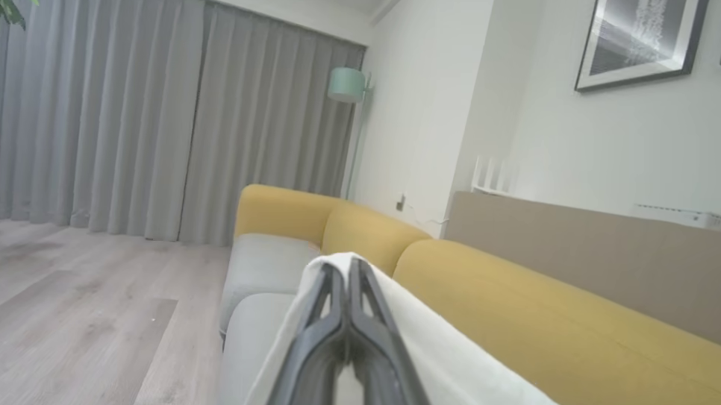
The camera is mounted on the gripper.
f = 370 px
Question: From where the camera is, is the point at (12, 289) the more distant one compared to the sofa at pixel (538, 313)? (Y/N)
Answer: Y

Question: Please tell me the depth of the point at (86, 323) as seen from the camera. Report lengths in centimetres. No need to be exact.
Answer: Along the camera's viewing axis, the point at (86, 323) is 149 cm out.

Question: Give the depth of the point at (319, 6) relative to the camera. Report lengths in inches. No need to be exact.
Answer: The point at (319, 6) appears at a camera distance of 135 in.

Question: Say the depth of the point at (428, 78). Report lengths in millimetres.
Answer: The distance between the lens and the point at (428, 78) is 2256 mm.

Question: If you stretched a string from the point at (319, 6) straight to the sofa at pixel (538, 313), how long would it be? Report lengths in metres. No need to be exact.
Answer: The real-world distance between the point at (319, 6) and the sofa at pixel (538, 313) is approximately 3.38 m.

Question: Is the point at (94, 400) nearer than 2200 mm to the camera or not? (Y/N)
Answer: Y

